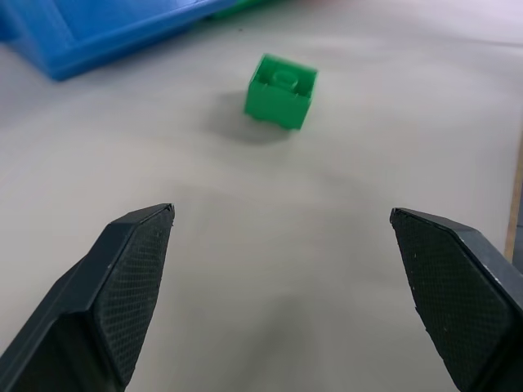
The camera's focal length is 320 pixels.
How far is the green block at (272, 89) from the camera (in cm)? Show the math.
Actual size ≈ 3.2 cm
Edge pixels: (250, 82), (311, 102)
Size in pixels = √((311 - 250)² + (102 - 82)²) = 64 px
Distance from the camera = focal length × actual size / size in pixels = 320 × 3.2 / 64 = 16.0 cm
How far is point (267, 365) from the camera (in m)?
0.10
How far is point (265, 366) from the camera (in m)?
0.10
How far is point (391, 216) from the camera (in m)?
0.10
